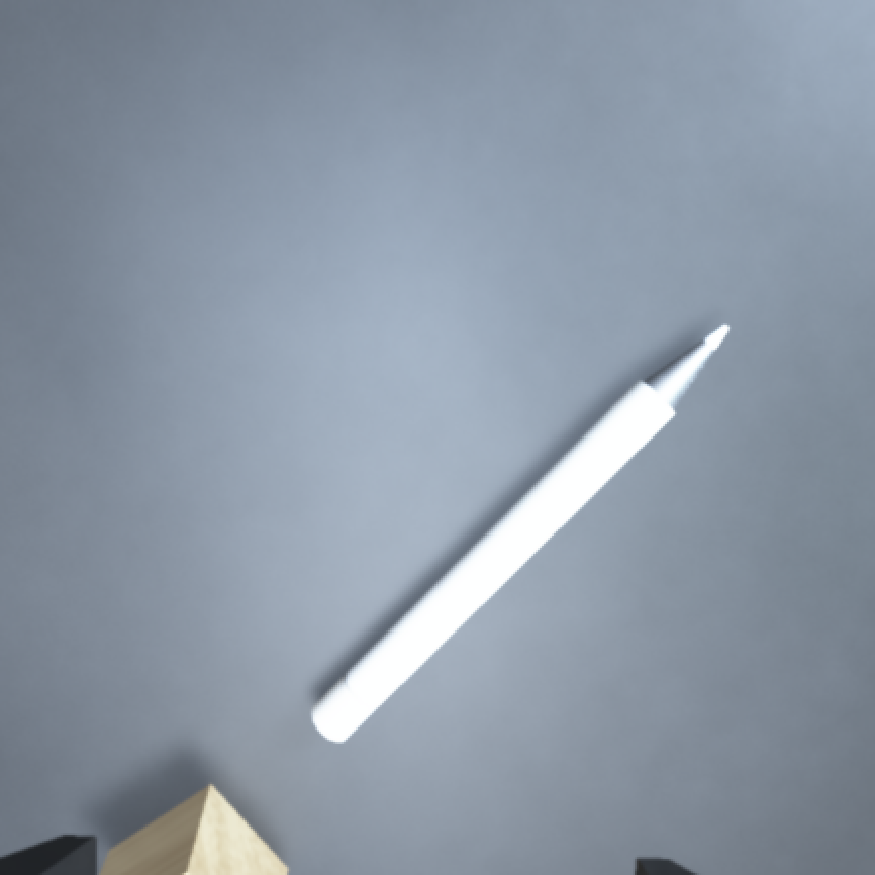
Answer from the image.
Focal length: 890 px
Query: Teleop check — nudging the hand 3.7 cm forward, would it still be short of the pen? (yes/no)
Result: Yes.
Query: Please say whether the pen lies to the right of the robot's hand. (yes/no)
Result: Yes.
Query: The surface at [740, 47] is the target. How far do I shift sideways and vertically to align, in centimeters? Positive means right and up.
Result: (7.2, 14.1)
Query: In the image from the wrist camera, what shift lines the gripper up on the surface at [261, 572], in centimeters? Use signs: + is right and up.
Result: (-3.2, 2.8)
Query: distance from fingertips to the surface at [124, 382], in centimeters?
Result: 11.7
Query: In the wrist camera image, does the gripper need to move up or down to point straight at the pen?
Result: up
